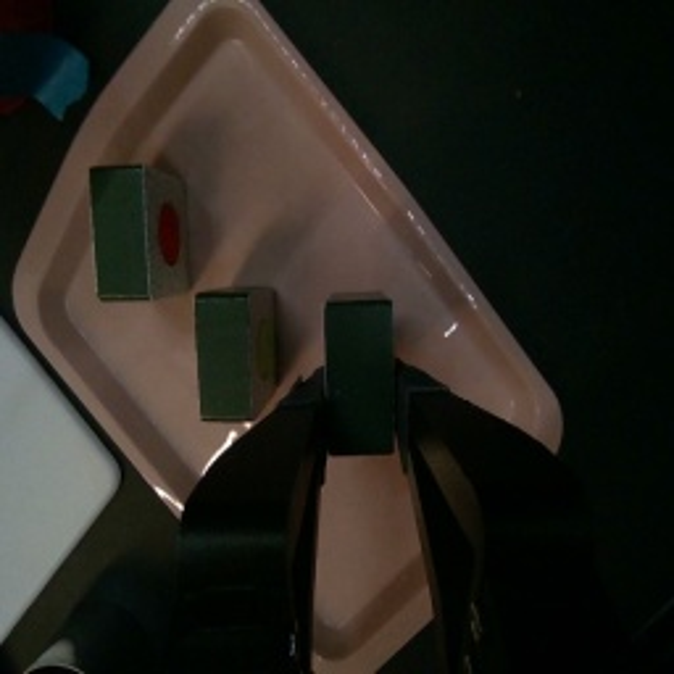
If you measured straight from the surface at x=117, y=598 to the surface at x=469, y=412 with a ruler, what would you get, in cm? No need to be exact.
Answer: 19 centimeters.
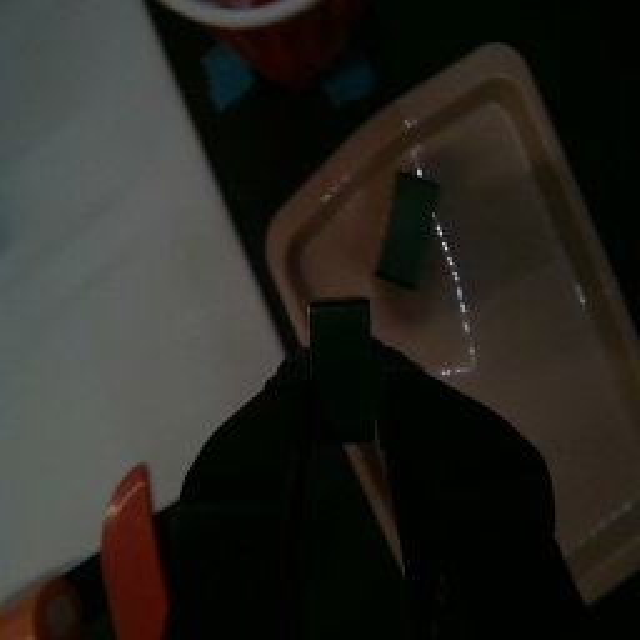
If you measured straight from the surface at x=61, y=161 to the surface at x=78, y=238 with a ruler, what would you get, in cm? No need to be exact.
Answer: 3 centimeters.
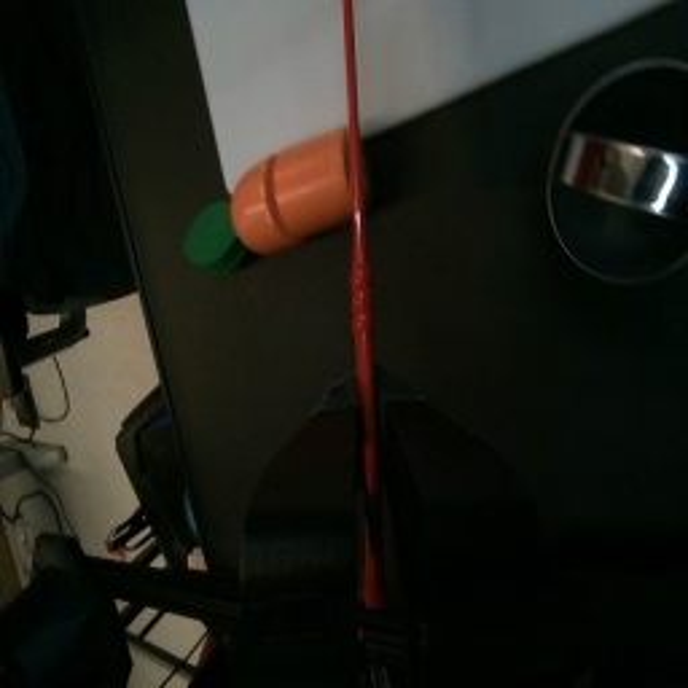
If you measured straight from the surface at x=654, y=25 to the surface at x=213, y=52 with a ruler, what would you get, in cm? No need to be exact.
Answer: 24 centimeters.
